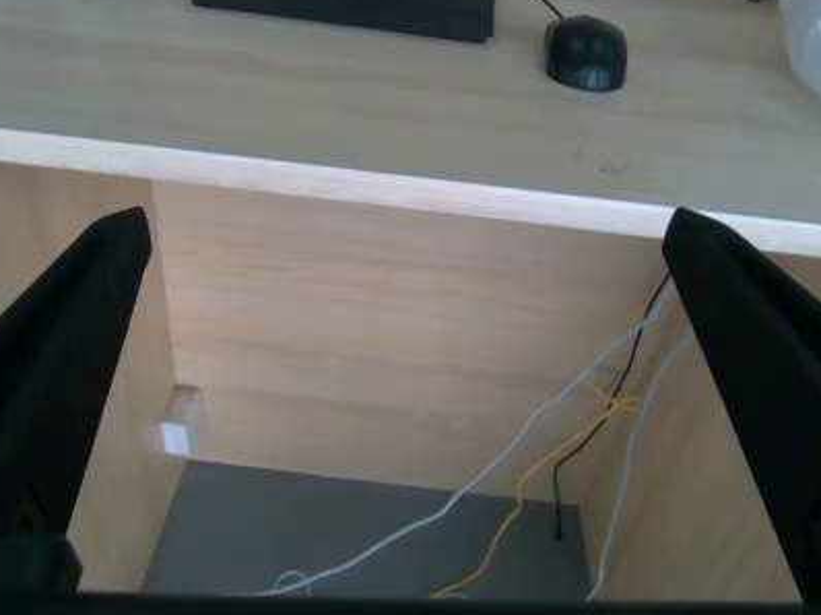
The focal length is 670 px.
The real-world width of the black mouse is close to 5 centimeters.
